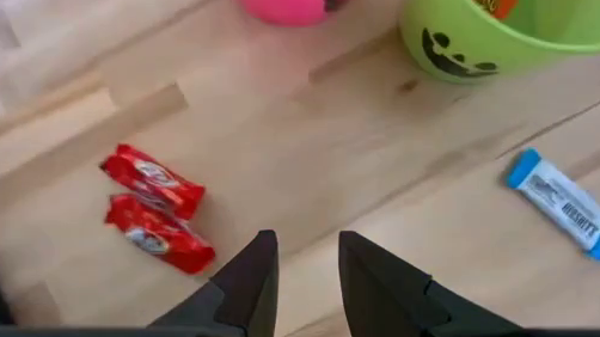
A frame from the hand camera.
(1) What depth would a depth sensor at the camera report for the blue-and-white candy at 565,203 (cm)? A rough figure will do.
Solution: 31 cm.
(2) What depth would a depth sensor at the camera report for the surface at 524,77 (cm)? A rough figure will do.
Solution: 32 cm.
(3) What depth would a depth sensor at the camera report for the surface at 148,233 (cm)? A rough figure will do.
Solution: 28 cm.
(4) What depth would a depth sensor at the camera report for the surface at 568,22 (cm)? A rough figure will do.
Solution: 29 cm.
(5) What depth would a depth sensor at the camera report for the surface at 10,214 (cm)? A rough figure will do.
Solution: 30 cm.
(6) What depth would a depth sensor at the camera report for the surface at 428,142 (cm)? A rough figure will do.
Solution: 32 cm.
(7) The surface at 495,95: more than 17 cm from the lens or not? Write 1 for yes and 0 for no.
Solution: 1
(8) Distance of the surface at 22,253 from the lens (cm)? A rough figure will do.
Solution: 30 cm.
